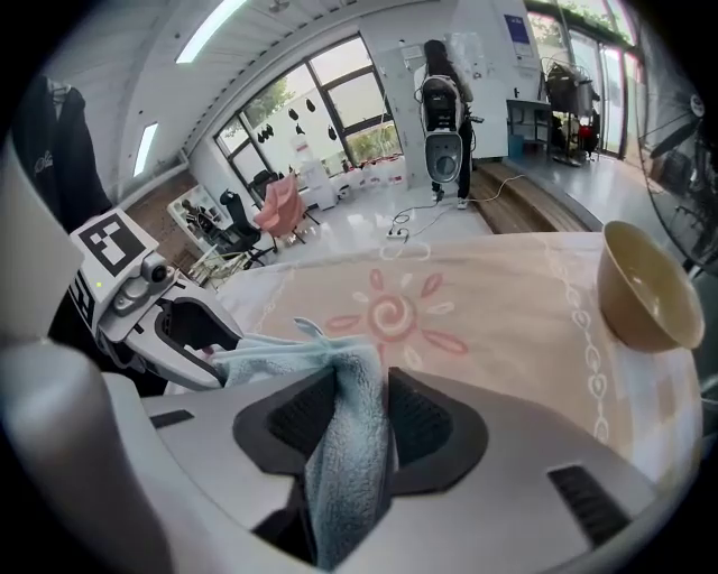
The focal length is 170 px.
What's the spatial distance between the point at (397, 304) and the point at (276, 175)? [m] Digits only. 4.10
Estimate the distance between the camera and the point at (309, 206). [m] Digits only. 2.88
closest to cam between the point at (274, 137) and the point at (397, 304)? point at (397, 304)
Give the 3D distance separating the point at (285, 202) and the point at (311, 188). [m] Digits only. 0.79
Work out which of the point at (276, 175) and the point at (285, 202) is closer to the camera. point at (285, 202)
